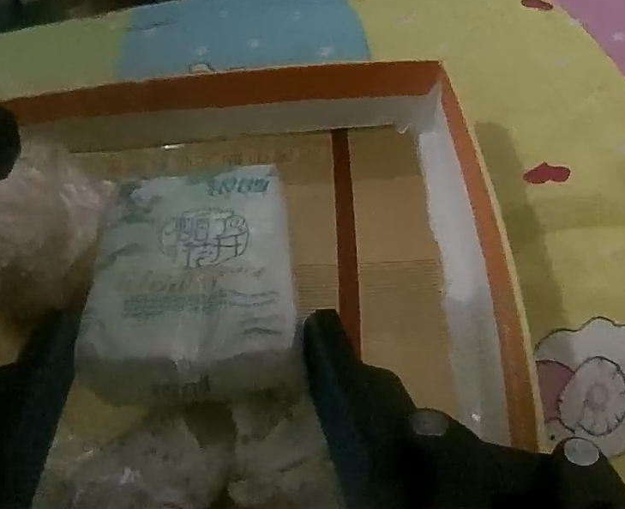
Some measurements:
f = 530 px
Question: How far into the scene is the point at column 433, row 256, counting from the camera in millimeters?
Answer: 169 mm.

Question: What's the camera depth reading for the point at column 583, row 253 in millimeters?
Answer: 165 mm.

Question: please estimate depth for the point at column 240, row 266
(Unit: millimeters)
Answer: 129 mm.

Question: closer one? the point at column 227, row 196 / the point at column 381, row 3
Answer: The point at column 227, row 196.

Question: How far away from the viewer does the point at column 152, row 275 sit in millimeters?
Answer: 126 mm.

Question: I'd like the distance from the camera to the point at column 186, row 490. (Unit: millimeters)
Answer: 109 mm.

